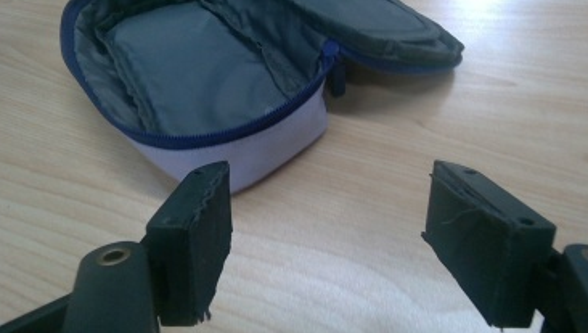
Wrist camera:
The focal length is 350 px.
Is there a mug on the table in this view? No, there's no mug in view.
Is the separation between the pencil case near (201, 76) and the camera under 20 cm? No.
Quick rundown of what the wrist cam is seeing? A pale lavender zip pouch with a grey lining sits on a light wood-grain surface, towards the top of the view. Two dark gripper fingers come in from the lower left and lower right, with bare surface between them.
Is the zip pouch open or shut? It's open, with the lid folded back.
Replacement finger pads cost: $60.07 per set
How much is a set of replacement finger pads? $60.07 per set
